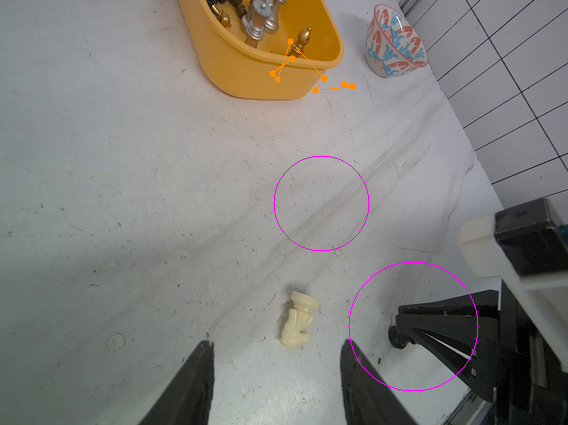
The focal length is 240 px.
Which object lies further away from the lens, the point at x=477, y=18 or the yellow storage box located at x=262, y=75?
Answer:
The point at x=477, y=18 sits farther back.
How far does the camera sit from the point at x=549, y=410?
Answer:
Its depth is about 14.7 cm.
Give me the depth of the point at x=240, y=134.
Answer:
Estimated at 24.9 cm.
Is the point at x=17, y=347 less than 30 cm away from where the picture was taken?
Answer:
yes
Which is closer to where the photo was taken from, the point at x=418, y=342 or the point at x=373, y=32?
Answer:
It's the point at x=418, y=342.
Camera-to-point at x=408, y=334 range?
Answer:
Its depth is about 23.3 cm.
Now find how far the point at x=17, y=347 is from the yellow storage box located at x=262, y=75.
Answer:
That's roughly 25.6 cm.
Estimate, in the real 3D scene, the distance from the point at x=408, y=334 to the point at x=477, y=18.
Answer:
About 67.6 cm.
